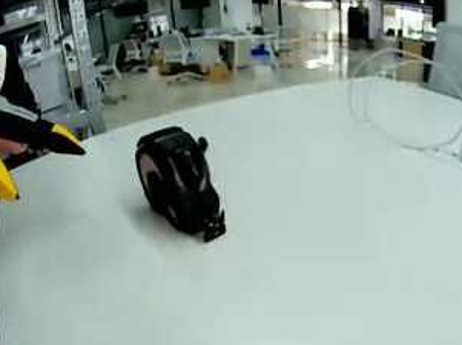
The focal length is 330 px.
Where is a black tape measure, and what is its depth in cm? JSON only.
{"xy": [172, 166], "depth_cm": 27.2}
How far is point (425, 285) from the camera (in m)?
0.212
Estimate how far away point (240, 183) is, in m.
0.368
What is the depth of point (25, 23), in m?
1.584
